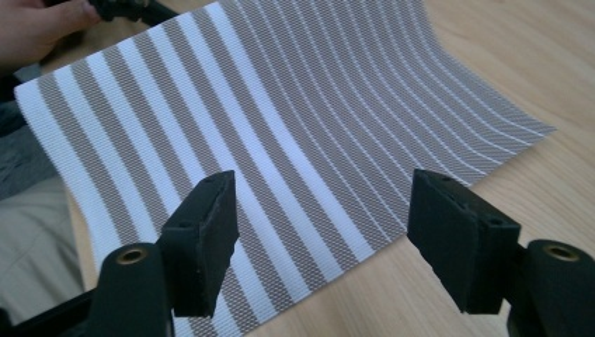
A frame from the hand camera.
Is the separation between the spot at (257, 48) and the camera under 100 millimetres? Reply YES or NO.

NO

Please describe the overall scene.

A woven mat with grey and white stripes lies on a light wooden surface, with one edge curling upward. Two black gripper jaws extend into the lower part of the view. Part of a person's hand, near a dark object, is visible at the upper left, and fabric can be seen along the left edge.

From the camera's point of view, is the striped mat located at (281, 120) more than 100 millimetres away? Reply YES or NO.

YES

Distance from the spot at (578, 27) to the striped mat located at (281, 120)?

276 millimetres

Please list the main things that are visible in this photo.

Mat, wooden surface, hand, black gripper jaws

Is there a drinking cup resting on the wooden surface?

No, there is no drinking cup on the wooden surface.

